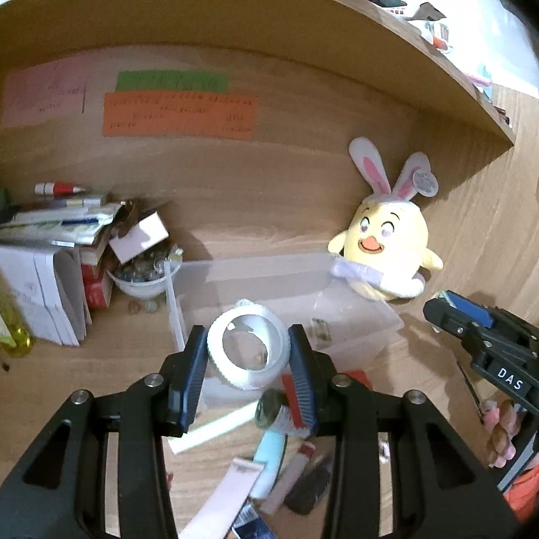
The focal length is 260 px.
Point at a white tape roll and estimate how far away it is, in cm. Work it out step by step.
Position in the image: (254, 319)
Edge pixels: (223, 313), (275, 378)
Size in the image = √((275 − 223)² + (378 − 313)²) = 83 px
Actual size ≈ 3.8 cm
Distance from the camera = focal length × actual size / size in the image = 260 × 3.8 / 83 = 11.9 cm
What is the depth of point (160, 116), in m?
0.28
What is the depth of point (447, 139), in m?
0.30
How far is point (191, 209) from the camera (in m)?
0.37
